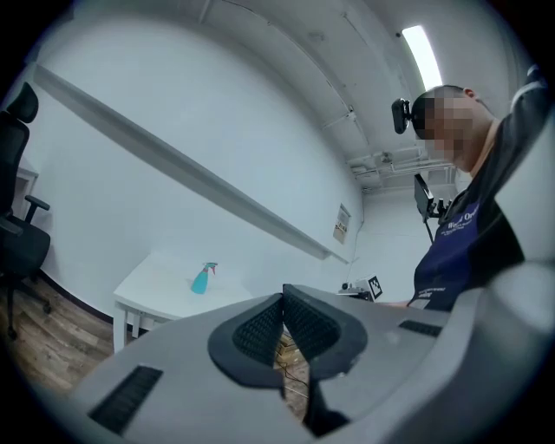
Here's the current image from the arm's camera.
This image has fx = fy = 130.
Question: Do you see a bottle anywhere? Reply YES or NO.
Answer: YES

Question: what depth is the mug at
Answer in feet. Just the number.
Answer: not in frame

